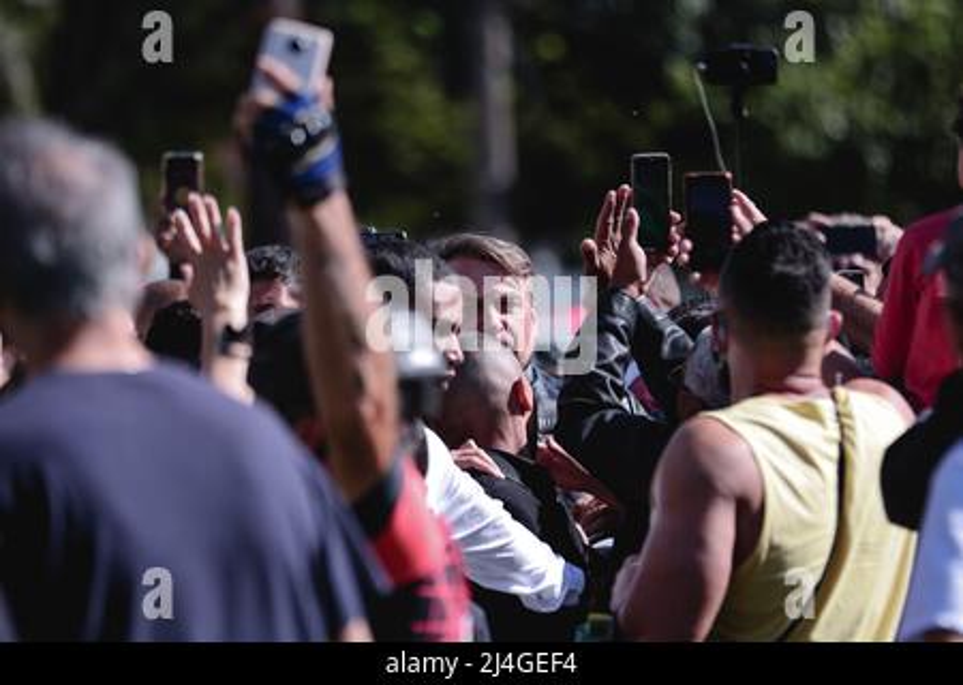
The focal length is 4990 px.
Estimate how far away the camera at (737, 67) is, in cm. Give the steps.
Edges: (696, 63), (778, 63)
Physical span: about 21.4 cm
Apparent span = 778 - 696 = 82 px
Distance = focal length * physical span / apparent span = 4990 * 21.4 / 82 = 1302.3 cm
